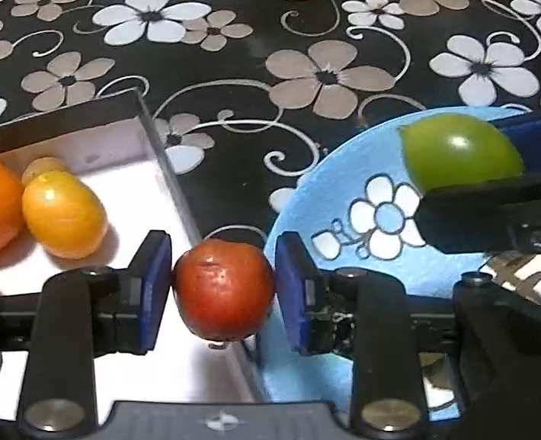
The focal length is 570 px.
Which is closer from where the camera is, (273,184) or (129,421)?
(129,421)

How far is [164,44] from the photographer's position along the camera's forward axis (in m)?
0.34

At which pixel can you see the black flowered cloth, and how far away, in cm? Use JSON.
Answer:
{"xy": [150, 31], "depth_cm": 34.6}

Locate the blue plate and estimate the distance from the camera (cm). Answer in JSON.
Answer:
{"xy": [348, 199], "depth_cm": 24.3}

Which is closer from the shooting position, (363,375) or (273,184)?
(363,375)

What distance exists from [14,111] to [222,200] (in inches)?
5.42

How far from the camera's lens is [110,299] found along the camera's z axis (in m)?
0.11

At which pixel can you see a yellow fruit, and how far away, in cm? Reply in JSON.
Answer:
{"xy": [64, 210], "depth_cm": 21.8}

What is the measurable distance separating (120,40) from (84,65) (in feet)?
0.10

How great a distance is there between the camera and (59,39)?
0.34 m

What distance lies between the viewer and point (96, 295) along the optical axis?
0.357 ft

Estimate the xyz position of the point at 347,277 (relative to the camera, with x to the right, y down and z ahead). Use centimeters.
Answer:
(1.6, 1.2, 11.8)

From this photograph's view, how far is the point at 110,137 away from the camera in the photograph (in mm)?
259

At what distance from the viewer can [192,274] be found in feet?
0.49

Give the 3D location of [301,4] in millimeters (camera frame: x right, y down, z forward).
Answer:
(23, -146, 370)

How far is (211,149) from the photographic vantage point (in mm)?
287

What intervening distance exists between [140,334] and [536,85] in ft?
1.01

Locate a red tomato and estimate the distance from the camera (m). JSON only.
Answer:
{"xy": [224, 296], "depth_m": 0.147}

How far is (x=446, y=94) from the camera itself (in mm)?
317

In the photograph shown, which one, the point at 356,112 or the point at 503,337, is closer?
the point at 503,337

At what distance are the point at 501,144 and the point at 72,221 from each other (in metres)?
0.16
